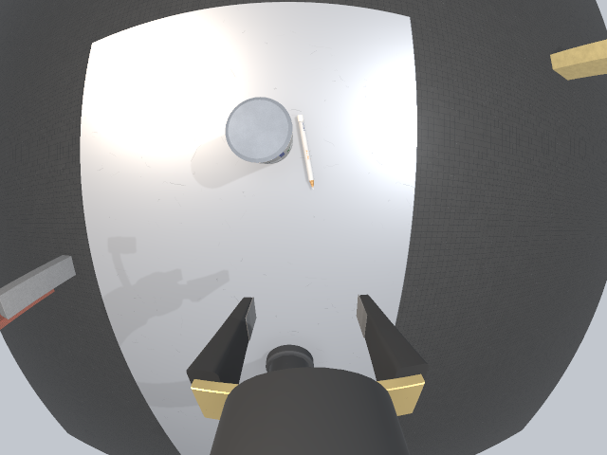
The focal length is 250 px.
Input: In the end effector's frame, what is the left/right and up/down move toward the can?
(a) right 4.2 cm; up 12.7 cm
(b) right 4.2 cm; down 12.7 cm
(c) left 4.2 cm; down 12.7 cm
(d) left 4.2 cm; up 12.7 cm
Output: (d) left 4.2 cm; up 12.7 cm
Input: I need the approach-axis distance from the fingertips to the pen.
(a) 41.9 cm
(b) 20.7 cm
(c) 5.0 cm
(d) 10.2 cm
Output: (b) 20.7 cm
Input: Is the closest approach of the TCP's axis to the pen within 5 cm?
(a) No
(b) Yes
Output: (a) No
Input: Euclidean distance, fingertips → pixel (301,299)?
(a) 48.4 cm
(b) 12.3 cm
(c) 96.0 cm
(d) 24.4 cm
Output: (d) 24.4 cm
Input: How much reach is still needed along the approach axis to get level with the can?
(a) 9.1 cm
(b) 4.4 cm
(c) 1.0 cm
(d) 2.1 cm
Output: (a) 9.1 cm
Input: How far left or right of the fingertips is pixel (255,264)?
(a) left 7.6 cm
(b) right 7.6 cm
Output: (a) left 7.6 cm
